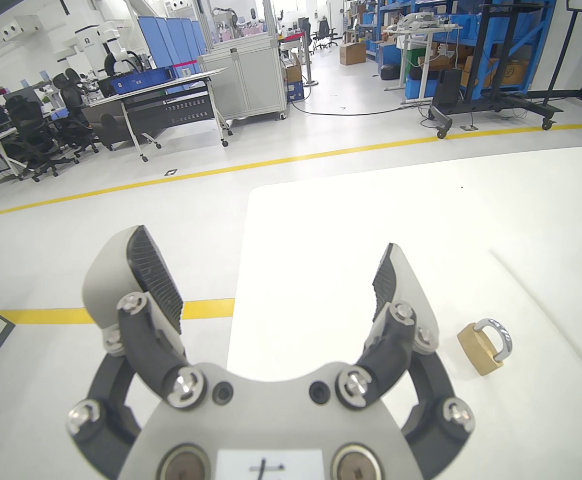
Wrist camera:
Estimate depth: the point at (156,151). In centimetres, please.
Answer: Close to 285 cm.
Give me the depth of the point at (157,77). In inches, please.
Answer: It's 93 in away.
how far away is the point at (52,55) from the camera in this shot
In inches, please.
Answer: Close to 118 in.
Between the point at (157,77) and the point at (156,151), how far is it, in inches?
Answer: I get 34 in.
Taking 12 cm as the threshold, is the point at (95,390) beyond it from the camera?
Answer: no
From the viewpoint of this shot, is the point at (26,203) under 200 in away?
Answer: yes
